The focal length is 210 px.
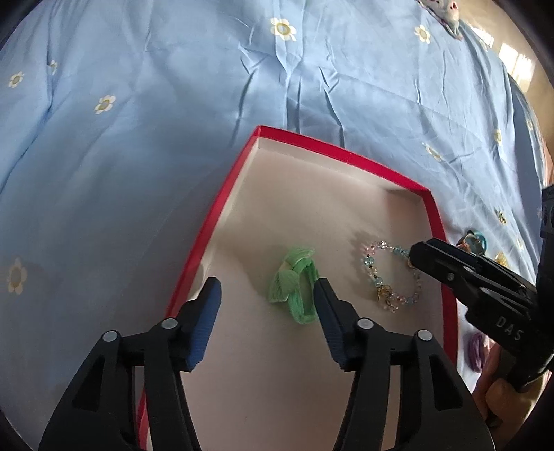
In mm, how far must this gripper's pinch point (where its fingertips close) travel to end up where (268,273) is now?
13

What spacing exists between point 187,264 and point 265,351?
0.070 metres

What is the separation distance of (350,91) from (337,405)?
15.67 inches

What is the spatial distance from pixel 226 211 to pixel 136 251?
79mm

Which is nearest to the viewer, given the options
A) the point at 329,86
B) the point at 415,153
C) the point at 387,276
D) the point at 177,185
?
the point at 387,276

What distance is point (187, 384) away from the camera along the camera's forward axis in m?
0.095

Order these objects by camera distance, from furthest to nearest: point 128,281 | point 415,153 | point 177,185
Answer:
point 415,153
point 177,185
point 128,281

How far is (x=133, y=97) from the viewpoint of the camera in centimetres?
25.3

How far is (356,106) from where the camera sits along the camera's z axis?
0.282 metres

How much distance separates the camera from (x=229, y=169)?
0.202 meters

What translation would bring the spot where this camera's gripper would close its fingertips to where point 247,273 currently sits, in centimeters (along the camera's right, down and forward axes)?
(-1.3, -0.5, 1.0)

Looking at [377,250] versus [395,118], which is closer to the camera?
[377,250]

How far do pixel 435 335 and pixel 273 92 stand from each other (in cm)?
36.0

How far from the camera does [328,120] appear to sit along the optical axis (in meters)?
0.253

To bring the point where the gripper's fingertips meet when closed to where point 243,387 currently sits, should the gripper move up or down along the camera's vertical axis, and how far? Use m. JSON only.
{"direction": "down", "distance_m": 0.059}

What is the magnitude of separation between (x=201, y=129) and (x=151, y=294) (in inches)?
8.00

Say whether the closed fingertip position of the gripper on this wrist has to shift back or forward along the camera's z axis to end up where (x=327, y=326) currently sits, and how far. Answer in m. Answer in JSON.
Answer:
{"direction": "back", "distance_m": 0.043}

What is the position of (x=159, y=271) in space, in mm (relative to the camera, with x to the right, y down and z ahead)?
(-77, 30, 137)

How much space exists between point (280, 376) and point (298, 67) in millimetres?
377

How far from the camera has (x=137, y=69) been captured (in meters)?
0.240

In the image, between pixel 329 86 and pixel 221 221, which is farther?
pixel 329 86

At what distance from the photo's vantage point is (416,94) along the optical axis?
10.93 inches

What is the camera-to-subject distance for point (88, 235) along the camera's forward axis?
0.483ft

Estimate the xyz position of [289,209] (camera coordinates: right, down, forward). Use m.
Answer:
(0.018, -0.015, 0.174)

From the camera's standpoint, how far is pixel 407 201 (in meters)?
0.204

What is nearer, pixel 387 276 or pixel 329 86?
pixel 387 276

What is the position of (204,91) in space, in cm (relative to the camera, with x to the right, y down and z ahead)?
(-9.5, -20.6, 26.4)
